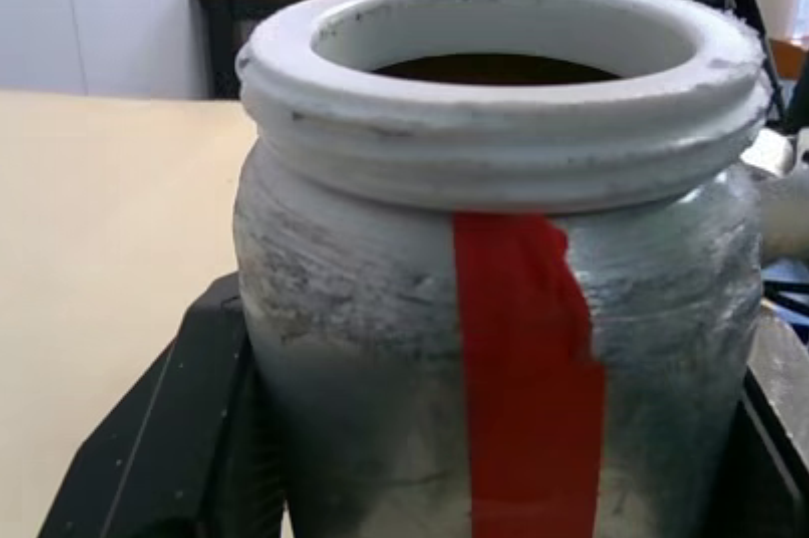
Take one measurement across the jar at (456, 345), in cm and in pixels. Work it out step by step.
Actual span ≈ 4.0 cm
Opposite edges: (253, 345), (747, 345)
Apparent span = 747 - 253 = 494 px
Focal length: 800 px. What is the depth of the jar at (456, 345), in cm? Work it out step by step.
Depth = focal length · actual span / apparent span = 800 · 4.0 / 494 = 6.5 cm
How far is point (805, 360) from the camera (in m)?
0.071
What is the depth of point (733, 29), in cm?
6.7
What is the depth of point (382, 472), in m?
0.064
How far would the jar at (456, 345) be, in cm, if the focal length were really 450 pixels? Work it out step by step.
Depth = focal length · actual span / apparent span = 450 · 4.0 / 494 = 3.6 cm
